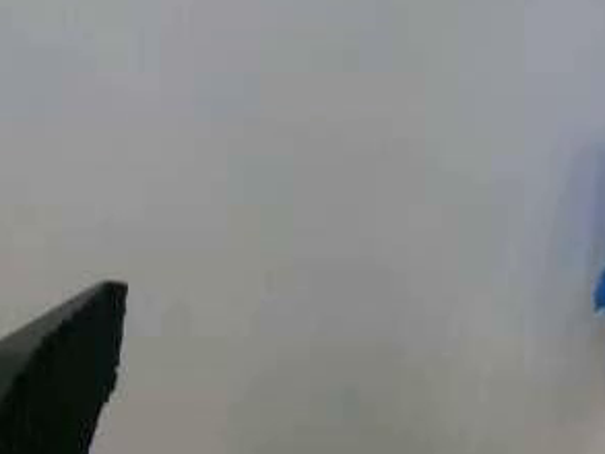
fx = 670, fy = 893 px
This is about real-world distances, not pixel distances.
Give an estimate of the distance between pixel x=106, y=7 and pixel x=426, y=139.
~21.5 cm.
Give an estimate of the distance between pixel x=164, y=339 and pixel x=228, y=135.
~11.9 cm.
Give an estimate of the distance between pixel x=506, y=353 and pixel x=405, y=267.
~8.3 cm.
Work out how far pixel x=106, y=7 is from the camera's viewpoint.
~44.5 cm.
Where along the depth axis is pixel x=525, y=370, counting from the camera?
~44.8 cm.
